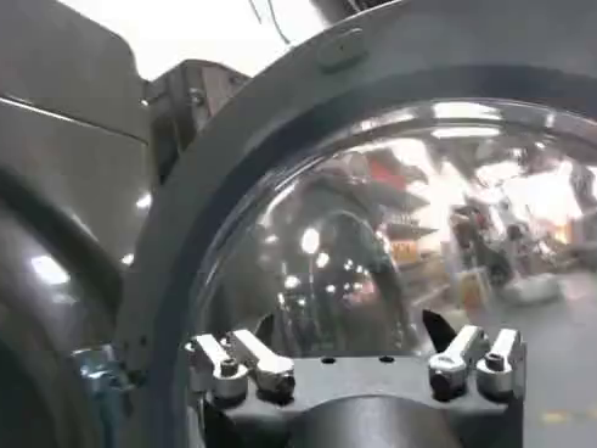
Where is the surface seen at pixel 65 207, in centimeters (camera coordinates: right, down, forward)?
(-21.8, -1.5, 39.3)

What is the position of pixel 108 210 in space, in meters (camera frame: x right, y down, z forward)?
(-0.197, -0.015, 0.435)

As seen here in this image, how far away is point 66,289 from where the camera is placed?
0.374 metres

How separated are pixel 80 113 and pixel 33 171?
9.1 centimetres

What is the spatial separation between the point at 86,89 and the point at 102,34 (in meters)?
0.087

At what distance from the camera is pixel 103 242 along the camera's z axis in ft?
1.361

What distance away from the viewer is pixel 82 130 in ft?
1.421

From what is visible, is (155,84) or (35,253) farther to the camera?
(155,84)

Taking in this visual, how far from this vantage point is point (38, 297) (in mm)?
352

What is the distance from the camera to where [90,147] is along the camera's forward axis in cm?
43.6

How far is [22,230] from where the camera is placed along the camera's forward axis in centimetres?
35.6

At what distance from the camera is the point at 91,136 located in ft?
1.447

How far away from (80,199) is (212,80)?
286 mm

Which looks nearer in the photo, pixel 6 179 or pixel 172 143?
pixel 6 179

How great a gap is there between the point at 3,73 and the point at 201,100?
0.249 meters

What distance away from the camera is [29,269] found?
0.352 metres

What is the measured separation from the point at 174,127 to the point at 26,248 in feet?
0.963

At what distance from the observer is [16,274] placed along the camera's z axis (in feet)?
1.126

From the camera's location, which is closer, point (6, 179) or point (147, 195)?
point (6, 179)

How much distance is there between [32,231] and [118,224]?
86 millimetres

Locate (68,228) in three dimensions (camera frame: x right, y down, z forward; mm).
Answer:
(-212, 4, 389)
